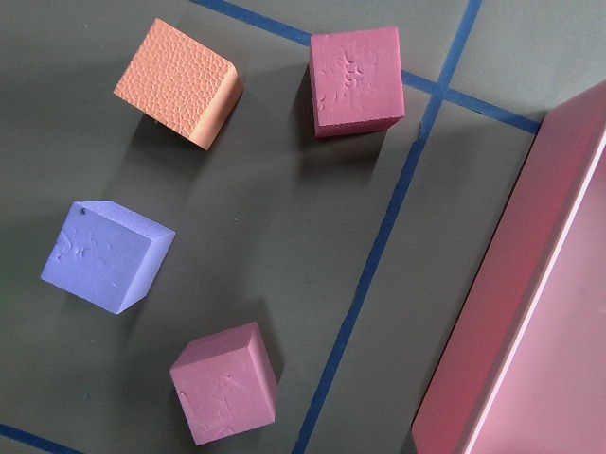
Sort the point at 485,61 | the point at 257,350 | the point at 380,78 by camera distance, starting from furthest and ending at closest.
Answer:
the point at 485,61 → the point at 257,350 → the point at 380,78

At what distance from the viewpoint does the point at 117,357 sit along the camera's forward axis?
36.9 centimetres

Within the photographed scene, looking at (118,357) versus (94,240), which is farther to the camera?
(118,357)

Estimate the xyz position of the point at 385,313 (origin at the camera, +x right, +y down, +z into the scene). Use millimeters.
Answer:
(69, 74, 369)

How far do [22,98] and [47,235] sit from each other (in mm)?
113

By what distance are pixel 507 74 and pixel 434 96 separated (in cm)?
6.3

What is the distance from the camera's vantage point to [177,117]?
0.977 feet

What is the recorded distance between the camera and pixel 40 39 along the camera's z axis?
35.2cm

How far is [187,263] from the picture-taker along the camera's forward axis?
365 millimetres

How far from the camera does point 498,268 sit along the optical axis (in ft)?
1.09

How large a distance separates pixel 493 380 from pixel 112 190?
31.6 cm

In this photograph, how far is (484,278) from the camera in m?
0.35

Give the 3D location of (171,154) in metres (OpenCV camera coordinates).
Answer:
(-0.108, -0.058, 0.359)

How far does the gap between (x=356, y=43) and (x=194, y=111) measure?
0.12m

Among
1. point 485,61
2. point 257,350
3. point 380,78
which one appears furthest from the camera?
point 485,61

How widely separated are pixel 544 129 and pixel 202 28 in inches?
11.26

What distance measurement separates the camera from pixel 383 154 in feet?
1.18

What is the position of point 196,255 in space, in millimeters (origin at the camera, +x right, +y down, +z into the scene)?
(-90, 25, 364)

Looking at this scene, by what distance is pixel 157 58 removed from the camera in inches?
11.64

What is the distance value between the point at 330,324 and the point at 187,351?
11.7 centimetres

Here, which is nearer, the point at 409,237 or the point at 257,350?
the point at 257,350

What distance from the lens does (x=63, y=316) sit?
366 mm
